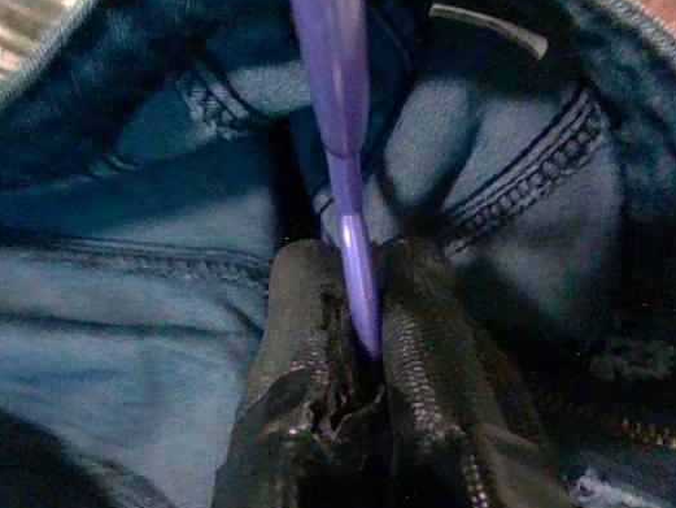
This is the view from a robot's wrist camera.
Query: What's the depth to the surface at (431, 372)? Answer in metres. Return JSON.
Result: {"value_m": 0.062}
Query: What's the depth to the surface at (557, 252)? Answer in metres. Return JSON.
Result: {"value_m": 0.132}
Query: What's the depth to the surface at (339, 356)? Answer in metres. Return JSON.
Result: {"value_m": 0.065}
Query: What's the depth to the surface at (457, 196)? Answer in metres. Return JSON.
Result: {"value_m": 0.135}
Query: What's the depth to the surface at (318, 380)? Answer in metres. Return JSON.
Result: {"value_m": 0.061}
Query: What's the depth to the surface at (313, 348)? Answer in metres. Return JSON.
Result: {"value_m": 0.064}
